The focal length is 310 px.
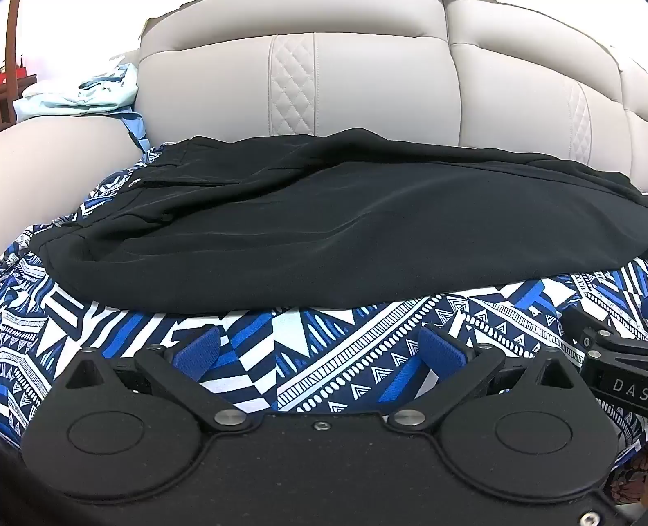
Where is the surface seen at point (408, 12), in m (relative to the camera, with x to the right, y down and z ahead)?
(0.177, -0.519, 0.460)

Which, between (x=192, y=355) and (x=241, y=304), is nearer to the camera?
(x=192, y=355)

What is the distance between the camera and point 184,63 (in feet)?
1.573

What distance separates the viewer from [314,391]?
0.135m

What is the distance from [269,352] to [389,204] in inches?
5.43

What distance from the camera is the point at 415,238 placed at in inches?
7.90

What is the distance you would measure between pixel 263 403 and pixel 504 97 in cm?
69.4

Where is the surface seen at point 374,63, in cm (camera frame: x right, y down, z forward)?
(9.4, -37.1, 47.8)

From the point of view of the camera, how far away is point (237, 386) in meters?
0.136

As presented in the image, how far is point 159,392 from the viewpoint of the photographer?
0.238 ft

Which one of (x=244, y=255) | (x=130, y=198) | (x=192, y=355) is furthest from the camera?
(x=130, y=198)

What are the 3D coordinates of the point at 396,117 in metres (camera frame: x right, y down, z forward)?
(0.136, -0.271, 0.516)

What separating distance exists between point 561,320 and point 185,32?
757 mm

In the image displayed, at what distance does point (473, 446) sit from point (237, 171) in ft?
0.944

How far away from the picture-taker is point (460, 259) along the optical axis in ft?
0.607

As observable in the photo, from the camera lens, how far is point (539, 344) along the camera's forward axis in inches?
5.62

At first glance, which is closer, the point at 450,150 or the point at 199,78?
the point at 450,150

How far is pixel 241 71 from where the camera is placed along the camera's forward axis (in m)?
0.476

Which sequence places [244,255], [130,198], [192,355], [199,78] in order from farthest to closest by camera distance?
[199,78], [130,198], [244,255], [192,355]

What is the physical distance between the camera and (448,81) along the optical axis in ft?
1.649

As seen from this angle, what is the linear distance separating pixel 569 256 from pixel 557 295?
0.045 m

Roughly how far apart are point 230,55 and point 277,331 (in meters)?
0.559
